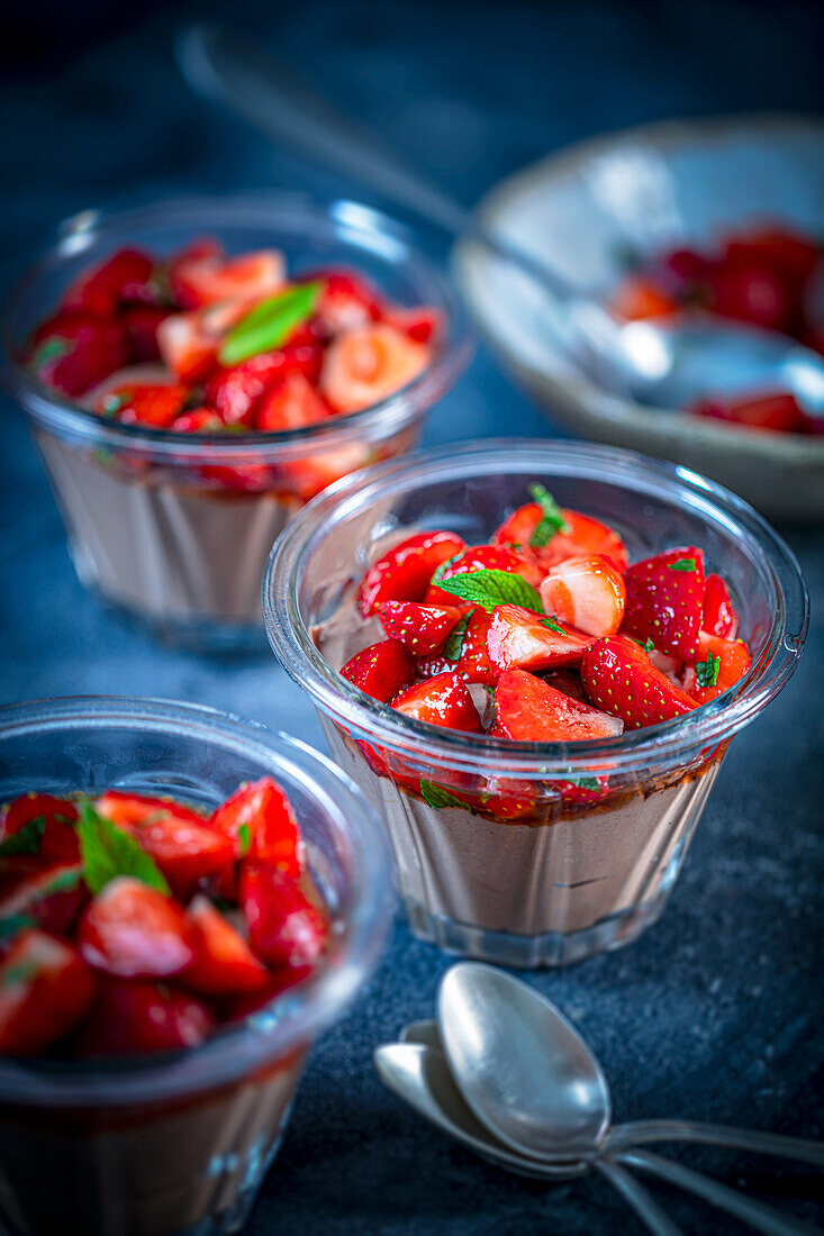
<question>distance camera the rim of glass cup at [505, 751]
Roughly is fine.</question>
<answer>295 mm</answer>
<question>Depth reading at the sliced strawberry at [143, 1020]? Roughly is fine.</question>
<answer>258 mm</answer>
<question>Let me check the distance from the rim of glass cup at [505, 751] to the mint leaf at [492, 589]. Roughly is fine.</question>
<answer>35 mm</answer>
